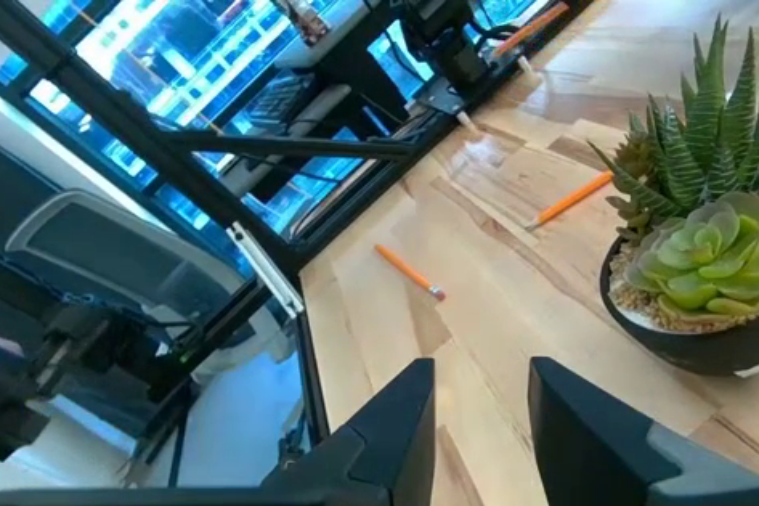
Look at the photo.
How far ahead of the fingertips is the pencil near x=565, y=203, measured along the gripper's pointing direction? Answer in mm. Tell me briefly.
About 335 millimetres, forward only.
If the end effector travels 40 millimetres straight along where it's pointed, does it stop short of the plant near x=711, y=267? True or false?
True
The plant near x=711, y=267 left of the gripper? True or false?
False
